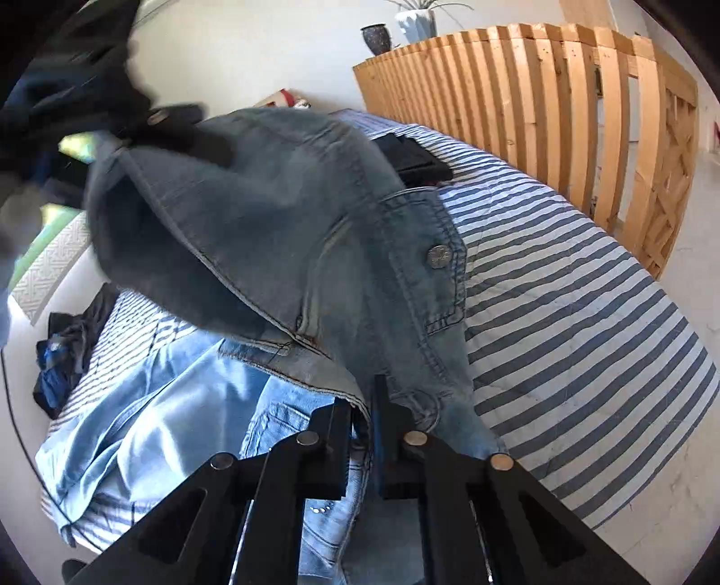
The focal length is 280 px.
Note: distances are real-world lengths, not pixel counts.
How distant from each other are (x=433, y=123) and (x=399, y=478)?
83.3cm

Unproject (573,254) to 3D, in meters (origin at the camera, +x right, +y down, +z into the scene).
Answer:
(0.230, -0.064, 0.233)

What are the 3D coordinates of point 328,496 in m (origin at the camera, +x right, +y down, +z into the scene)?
(-0.009, 0.049, 0.063)

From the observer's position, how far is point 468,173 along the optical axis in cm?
38.9

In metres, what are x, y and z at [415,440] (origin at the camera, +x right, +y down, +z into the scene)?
(0.016, 0.036, 0.073)

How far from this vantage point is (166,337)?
36.4cm

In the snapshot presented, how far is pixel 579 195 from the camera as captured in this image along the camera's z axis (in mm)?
289

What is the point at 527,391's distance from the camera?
0.172 m

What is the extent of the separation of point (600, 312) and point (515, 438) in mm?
143

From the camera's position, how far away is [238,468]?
6.3 cm

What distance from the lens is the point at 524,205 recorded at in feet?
0.995

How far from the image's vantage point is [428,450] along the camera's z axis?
6.9cm

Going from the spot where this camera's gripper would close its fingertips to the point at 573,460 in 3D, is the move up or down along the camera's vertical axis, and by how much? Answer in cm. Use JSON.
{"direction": "down", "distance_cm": 6.3}

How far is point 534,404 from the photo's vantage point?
0.538 feet

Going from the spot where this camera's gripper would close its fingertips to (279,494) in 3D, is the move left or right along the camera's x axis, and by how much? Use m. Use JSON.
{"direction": "left", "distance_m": 0.020}

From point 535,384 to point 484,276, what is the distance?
11.8 centimetres

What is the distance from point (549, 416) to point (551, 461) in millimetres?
33

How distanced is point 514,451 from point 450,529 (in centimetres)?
14.5

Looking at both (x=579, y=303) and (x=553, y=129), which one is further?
(x=553, y=129)

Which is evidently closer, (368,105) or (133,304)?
(133,304)

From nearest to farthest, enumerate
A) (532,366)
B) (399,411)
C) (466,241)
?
(399,411), (532,366), (466,241)

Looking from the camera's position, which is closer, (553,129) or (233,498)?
(233,498)

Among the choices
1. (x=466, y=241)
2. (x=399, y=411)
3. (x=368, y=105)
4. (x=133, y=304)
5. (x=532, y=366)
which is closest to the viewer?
(x=399, y=411)

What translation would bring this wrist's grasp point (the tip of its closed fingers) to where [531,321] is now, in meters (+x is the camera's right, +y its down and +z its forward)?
(0.143, -0.029, 0.075)

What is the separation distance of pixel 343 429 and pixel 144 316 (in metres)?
0.573

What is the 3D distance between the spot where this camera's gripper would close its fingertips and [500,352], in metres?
0.129

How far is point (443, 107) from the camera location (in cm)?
53.2
